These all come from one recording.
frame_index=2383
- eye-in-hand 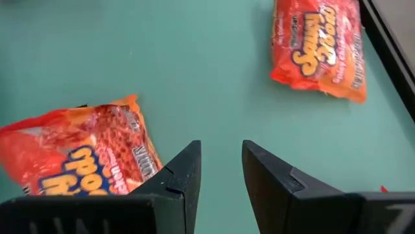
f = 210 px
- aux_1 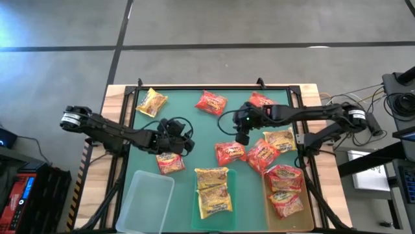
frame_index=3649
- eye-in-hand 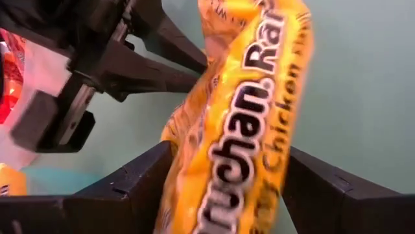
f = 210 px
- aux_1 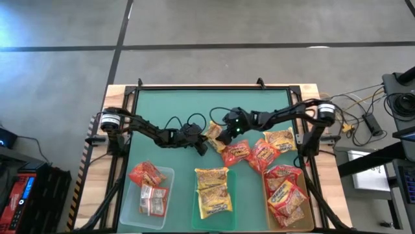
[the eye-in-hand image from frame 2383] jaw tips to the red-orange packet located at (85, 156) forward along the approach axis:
5.7 cm
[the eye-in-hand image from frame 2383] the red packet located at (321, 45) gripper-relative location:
Right 11.8 cm / up 4.9 cm / forward 15.3 cm
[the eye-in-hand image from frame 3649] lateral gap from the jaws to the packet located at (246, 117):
Right 0.2 cm
